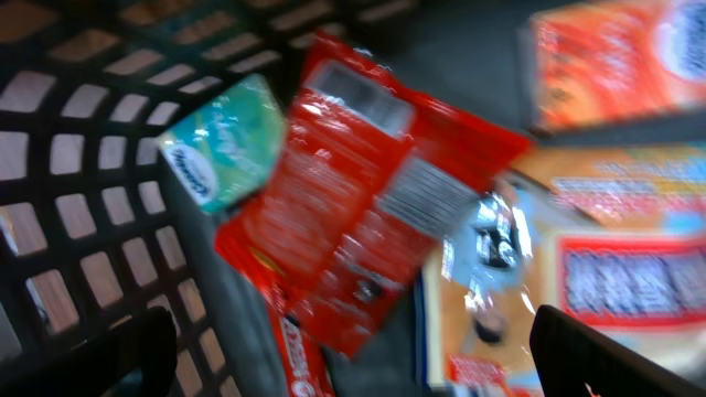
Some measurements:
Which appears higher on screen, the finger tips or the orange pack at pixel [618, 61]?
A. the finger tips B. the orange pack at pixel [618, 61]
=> B.
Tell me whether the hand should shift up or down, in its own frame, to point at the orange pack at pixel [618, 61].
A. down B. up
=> B.
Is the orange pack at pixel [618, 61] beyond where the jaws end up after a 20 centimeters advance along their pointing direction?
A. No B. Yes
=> A.
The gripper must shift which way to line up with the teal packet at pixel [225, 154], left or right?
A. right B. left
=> B.
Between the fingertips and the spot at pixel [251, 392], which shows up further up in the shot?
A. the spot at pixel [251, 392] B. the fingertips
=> B.
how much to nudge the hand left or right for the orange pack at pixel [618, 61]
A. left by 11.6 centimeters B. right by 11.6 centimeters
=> B.
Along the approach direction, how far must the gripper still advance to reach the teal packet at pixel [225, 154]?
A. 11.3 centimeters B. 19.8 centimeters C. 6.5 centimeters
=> A.
